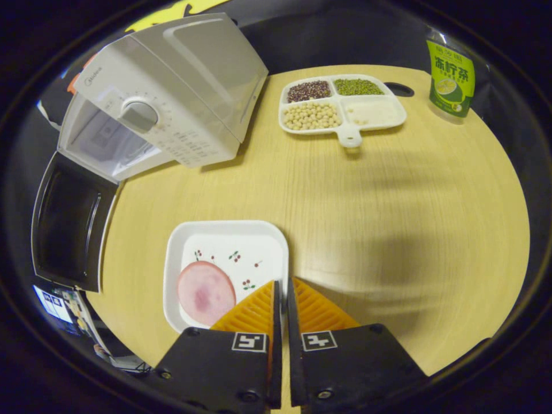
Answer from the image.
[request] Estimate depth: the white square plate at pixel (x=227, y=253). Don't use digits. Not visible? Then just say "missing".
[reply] Seventeen centimetres.
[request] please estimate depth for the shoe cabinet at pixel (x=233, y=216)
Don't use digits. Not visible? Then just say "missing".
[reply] missing
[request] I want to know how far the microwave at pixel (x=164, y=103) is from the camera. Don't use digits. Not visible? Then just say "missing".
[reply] Eleven centimetres.
